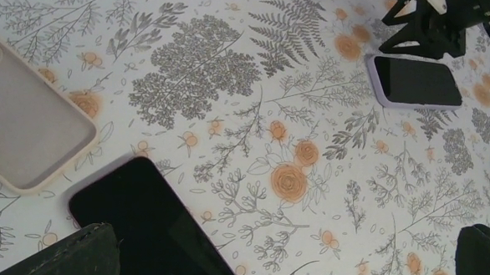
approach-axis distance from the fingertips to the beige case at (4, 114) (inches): 7.2
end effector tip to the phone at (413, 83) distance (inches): 17.4
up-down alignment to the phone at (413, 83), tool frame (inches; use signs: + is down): 3.9
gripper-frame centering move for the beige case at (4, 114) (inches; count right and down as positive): (-8.8, 1.9)
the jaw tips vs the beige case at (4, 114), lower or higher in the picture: lower
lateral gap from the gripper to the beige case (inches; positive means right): -8.8
